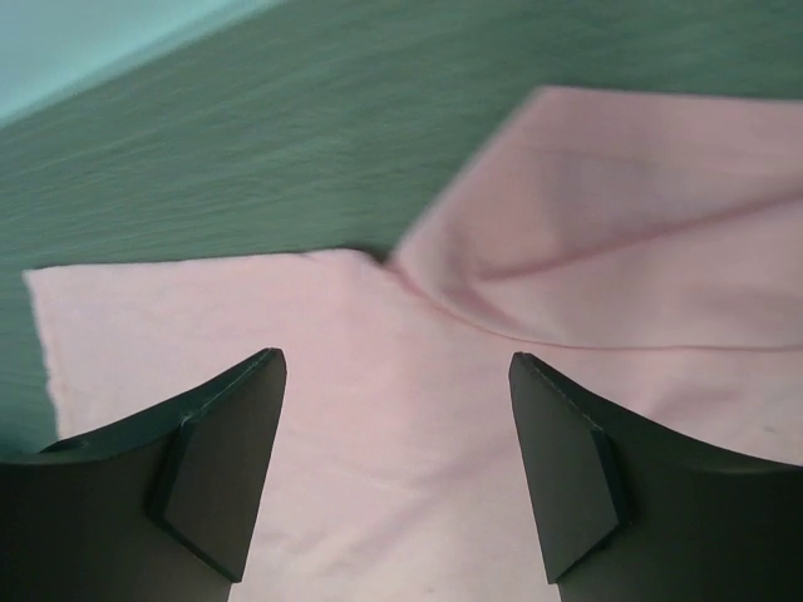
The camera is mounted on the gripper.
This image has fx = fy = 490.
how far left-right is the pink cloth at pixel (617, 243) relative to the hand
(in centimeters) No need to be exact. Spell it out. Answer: right by eight centimetres
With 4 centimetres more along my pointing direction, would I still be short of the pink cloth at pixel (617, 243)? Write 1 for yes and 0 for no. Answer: 1
